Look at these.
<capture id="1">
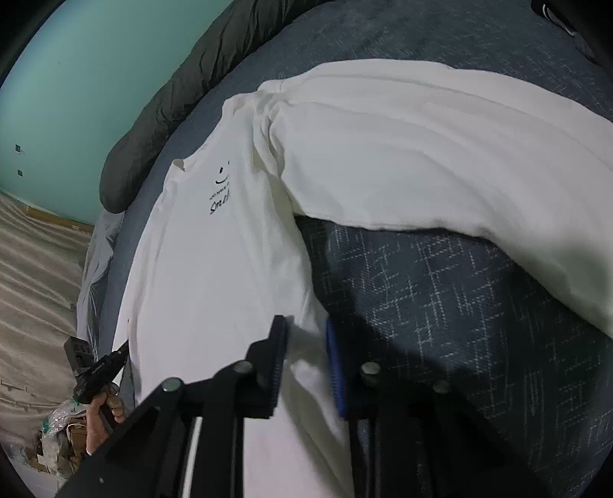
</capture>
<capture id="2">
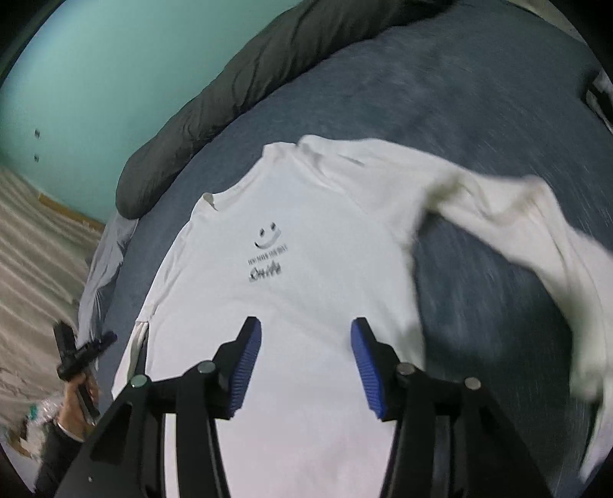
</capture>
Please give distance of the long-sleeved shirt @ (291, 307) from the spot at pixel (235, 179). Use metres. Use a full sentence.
distance from the long-sleeved shirt @ (291, 307) to the spot at pixel (235, 179) is roughly 0.344 m
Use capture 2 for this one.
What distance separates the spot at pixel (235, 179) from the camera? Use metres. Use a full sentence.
Along the camera's viewing axis, the spot at pixel (235, 179) is 0.468 m out.
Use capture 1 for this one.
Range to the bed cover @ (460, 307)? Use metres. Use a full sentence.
Seen from the camera, the bed cover @ (460, 307) lies at a depth of 0.086 m.
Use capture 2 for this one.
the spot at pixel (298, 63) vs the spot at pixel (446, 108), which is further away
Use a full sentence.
Between the spot at pixel (298, 63) and the spot at pixel (446, 108), the object deeper in the scene is the spot at pixel (298, 63).
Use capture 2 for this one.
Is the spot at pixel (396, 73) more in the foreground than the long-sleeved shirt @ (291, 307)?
Nope
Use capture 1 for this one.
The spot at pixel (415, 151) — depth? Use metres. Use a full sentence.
The camera is separated from the spot at pixel (415, 151) by 0.111 m.
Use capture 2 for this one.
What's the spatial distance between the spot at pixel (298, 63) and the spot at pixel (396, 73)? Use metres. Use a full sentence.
A string stretched from the spot at pixel (298, 63) to the spot at pixel (396, 73) would measure 0.419 m.
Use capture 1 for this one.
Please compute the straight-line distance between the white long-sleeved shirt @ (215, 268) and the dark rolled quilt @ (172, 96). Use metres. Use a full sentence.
Going straight from the white long-sleeved shirt @ (215, 268) to the dark rolled quilt @ (172, 96) covers 0.814 m.
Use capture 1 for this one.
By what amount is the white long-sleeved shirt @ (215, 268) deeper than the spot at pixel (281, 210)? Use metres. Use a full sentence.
Along the viewing axis, the white long-sleeved shirt @ (215, 268) lies beyond the spot at pixel (281, 210) by 0.039 m.
